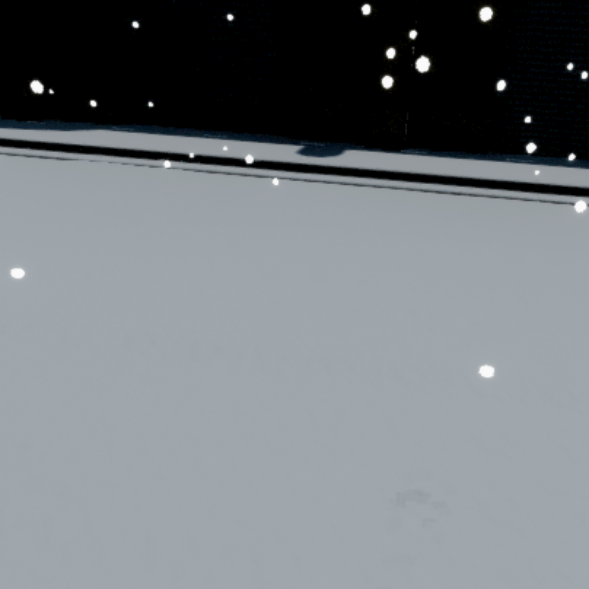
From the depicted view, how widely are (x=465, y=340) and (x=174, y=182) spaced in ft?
23.7

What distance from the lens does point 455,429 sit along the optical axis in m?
3.36

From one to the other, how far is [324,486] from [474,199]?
771 centimetres

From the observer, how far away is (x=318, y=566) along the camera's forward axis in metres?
2.45

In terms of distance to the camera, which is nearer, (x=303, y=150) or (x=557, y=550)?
(x=557, y=550)

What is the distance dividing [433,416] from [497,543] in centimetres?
116

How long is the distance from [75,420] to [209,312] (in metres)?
1.81

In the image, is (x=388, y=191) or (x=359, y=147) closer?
(x=388, y=191)

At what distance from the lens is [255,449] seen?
3295mm

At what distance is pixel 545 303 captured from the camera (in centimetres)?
516

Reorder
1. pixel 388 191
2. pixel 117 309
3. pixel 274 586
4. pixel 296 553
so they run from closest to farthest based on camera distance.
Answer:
pixel 274 586 < pixel 296 553 < pixel 117 309 < pixel 388 191

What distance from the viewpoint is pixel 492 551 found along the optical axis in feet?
7.98

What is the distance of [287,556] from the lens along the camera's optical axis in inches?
99.4

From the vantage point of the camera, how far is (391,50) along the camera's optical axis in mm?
8197

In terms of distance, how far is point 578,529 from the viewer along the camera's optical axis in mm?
2517

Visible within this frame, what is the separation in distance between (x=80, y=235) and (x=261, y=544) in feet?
19.3

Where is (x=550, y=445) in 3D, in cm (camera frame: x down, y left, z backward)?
(112, -192, -315)

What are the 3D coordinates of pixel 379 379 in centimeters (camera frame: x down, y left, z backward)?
(75, -76, -396)

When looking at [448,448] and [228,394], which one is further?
[228,394]

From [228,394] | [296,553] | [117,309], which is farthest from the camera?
[117,309]

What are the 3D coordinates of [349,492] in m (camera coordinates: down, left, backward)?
(1.29, -0.36, -2.89)

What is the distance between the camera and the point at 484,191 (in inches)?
366

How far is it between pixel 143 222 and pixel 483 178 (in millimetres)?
6496
